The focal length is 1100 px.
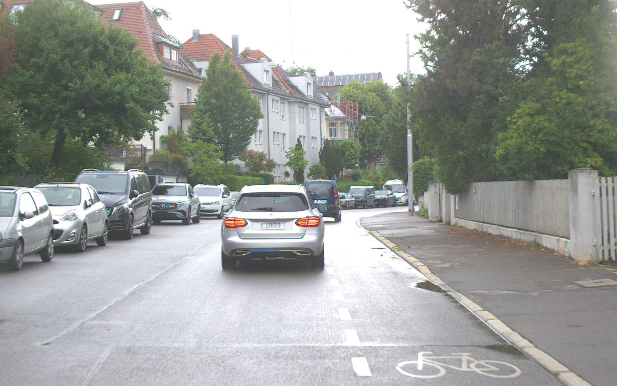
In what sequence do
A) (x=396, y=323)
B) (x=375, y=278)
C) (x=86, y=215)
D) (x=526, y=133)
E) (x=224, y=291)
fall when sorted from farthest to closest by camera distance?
(x=86, y=215) → (x=526, y=133) → (x=375, y=278) → (x=224, y=291) → (x=396, y=323)

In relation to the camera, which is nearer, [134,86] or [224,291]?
[224,291]

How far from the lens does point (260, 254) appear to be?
17.6 metres

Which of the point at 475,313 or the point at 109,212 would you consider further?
the point at 109,212

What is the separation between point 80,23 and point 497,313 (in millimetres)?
34356

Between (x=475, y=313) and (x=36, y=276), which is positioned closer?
(x=475, y=313)

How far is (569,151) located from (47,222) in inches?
394

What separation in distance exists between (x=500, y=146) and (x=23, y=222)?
11.4 metres

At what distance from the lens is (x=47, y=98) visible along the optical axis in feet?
141

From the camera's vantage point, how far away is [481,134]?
26.3m

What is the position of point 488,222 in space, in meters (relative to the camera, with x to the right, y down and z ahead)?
(4.67, 0.85, 28.22)

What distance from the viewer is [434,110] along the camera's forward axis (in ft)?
87.5

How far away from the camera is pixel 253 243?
58.0 ft

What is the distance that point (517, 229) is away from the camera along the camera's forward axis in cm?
2463

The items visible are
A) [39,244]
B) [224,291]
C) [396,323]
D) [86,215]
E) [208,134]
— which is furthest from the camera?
[208,134]

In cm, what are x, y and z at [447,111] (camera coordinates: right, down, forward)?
(408, -222, 3183)

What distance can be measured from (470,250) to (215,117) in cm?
5536

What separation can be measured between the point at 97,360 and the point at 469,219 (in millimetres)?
23051

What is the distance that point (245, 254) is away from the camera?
17700mm

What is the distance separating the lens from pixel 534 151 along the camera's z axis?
21230mm

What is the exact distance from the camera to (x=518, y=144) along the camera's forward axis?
21.7 meters

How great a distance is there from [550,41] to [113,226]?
42.7 ft

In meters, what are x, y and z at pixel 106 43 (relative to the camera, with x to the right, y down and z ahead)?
(-8.14, -5.88, 44.84)
